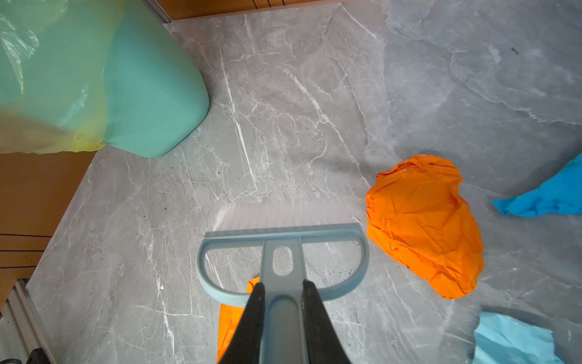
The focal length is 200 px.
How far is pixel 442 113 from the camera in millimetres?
229

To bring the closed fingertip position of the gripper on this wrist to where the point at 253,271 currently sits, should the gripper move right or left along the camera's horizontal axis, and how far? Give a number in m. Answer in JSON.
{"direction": "left", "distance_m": 0.038}

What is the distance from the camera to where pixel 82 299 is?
37.9 centimetres

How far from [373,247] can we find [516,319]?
0.112 metres

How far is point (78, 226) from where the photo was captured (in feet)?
1.494

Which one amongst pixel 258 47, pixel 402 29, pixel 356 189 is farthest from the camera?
pixel 258 47

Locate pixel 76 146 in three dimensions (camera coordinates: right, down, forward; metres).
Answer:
(-0.277, -0.038, 0.272)

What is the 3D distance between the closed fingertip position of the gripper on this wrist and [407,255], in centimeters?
14.9

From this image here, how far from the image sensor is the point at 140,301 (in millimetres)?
323

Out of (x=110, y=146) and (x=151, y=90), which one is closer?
(x=151, y=90)

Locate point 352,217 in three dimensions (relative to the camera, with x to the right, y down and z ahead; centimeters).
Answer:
(7.9, 4.4, 23.4)

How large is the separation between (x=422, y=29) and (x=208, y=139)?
35.5 cm

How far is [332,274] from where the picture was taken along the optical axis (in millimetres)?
226

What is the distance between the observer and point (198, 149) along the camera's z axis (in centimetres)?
37.1

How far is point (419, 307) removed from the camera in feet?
0.620

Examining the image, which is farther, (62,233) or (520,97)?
(62,233)

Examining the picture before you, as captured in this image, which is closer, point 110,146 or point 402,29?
point 402,29

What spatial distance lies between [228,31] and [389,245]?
0.488 metres

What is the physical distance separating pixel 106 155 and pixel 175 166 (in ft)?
0.845

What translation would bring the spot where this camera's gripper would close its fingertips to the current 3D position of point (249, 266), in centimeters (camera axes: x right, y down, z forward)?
(-4.5, 6.0, 17.3)

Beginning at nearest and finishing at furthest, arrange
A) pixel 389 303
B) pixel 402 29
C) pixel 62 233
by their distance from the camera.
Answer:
pixel 389 303 → pixel 402 29 → pixel 62 233

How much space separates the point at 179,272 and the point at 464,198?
370 millimetres

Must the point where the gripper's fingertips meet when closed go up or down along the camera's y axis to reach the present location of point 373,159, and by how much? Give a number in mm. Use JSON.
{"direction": "up", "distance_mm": 69}

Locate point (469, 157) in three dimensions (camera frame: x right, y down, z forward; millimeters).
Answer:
(189, -18, 208)

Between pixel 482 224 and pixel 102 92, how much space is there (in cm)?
43.6

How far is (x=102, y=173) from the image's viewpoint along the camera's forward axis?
479 millimetres

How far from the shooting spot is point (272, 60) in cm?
36.1
